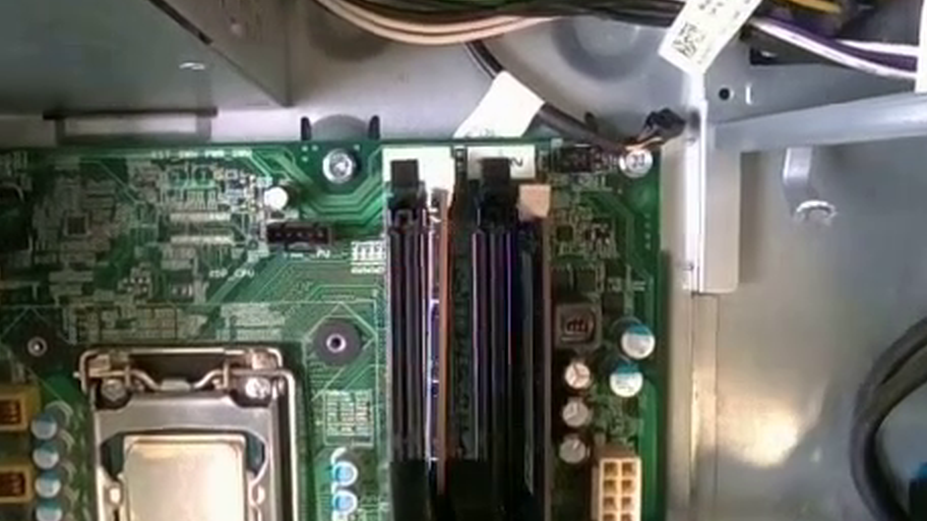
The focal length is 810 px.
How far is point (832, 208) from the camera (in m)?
0.211
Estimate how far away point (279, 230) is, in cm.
19.2
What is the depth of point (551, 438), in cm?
19.2
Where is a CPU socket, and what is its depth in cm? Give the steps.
Location: (196, 426)
Opposite edges: (96, 475), (298, 451)
Apparent size = sqrt((298 - 96)^2 + (475 - 451)^2) = 203 px
Physical size ≈ 5.1 cm
Depth = focal length * physical size / apparent size = 810 * 5.1 / 203 = 20.3 cm
